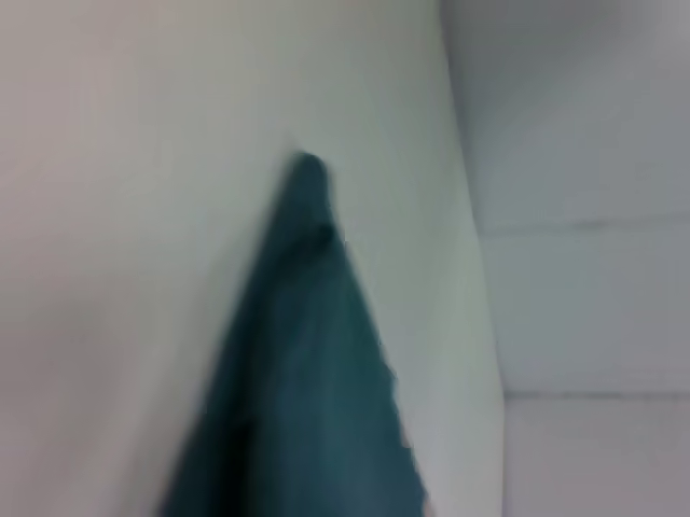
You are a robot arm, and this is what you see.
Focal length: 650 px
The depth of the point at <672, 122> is 87.4 cm.
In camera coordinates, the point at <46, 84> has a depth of 17.6 cm.
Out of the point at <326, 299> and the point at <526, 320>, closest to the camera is the point at <326, 299>.
